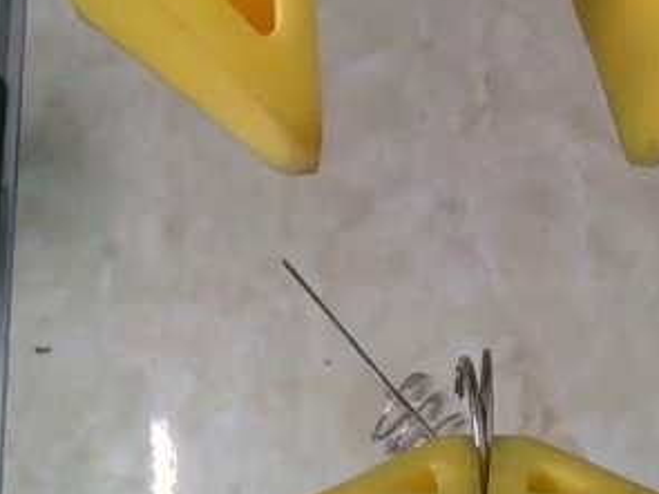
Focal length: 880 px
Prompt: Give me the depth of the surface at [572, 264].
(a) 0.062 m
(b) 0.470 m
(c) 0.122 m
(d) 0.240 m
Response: (b) 0.470 m

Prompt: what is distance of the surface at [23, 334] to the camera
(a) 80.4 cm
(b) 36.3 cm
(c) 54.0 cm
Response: (c) 54.0 cm

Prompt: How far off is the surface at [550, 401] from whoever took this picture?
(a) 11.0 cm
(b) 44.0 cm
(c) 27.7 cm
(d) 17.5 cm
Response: (b) 44.0 cm

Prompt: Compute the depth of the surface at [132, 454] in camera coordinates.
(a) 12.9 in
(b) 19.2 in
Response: (b) 19.2 in

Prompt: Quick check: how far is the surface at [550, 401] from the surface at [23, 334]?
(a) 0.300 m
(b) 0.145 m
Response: (a) 0.300 m

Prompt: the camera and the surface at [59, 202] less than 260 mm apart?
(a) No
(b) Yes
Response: (a) No

